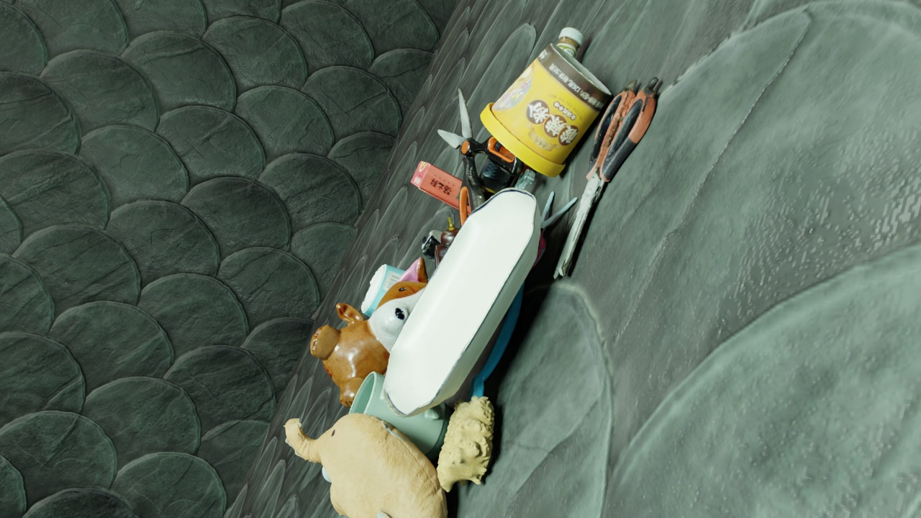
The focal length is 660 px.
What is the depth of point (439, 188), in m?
1.05
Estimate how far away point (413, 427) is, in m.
0.73
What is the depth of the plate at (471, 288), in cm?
69.4
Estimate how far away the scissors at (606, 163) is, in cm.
65.9
